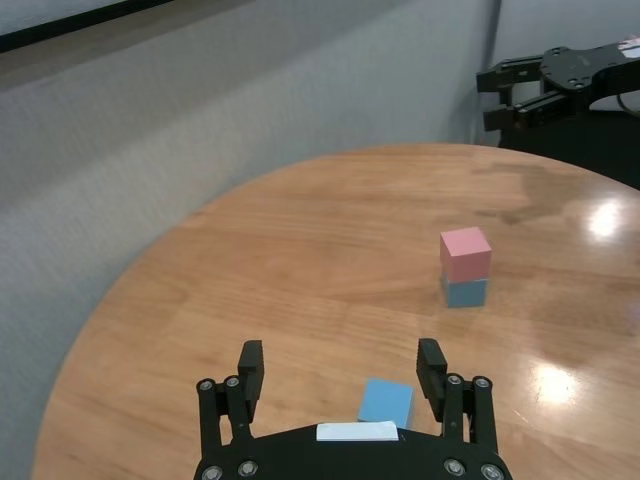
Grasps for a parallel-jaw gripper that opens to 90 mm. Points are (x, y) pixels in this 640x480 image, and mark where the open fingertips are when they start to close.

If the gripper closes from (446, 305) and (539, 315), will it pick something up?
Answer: No

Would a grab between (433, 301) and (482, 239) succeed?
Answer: Yes

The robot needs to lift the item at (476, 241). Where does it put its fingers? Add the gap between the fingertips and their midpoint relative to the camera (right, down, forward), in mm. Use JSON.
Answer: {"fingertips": [[430, 274], [495, 265]], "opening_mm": 53, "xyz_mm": [120, 21, 320]}

